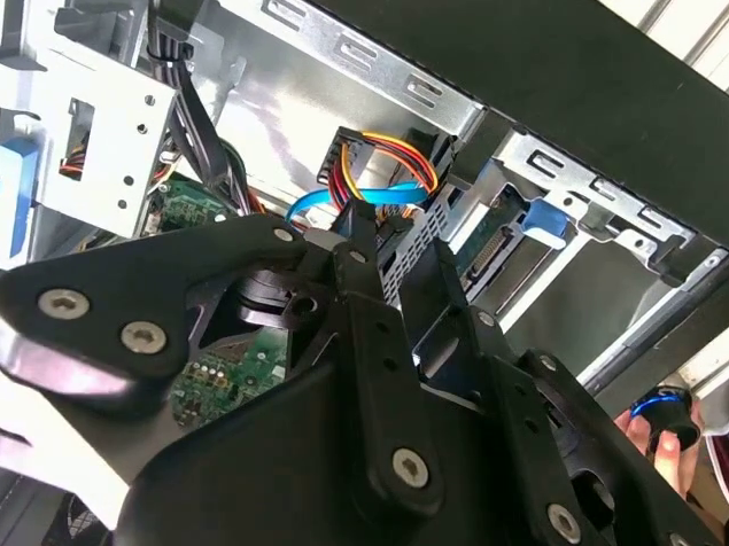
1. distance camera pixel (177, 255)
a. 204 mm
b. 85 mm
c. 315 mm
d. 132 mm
b.
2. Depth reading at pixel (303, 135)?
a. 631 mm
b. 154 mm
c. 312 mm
c.
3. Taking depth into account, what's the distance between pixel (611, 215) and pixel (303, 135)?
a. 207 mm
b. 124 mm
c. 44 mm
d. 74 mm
a.
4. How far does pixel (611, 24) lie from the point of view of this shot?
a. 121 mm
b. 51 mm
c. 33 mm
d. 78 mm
a.
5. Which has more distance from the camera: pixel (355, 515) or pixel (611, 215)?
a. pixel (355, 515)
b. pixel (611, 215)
b.
